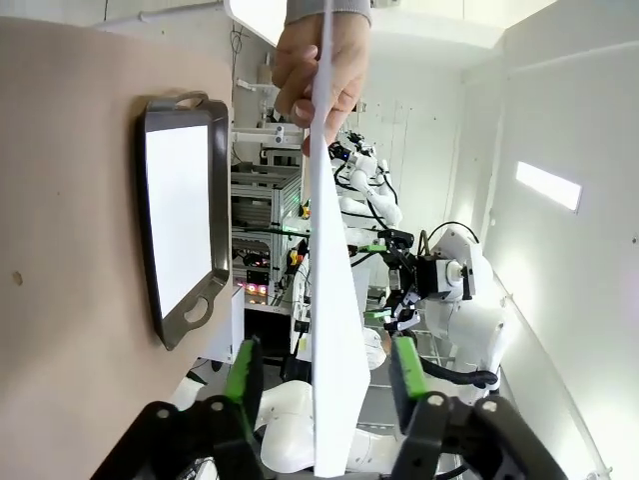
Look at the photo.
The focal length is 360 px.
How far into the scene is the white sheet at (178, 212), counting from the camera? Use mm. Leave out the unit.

587

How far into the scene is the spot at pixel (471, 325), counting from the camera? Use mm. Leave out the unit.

600

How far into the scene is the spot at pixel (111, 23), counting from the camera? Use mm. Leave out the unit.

1172

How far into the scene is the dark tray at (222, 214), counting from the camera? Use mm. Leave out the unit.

736

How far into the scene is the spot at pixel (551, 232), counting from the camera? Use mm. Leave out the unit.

2461

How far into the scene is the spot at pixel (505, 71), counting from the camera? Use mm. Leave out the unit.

3305

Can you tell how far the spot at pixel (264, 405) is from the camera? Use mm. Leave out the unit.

861

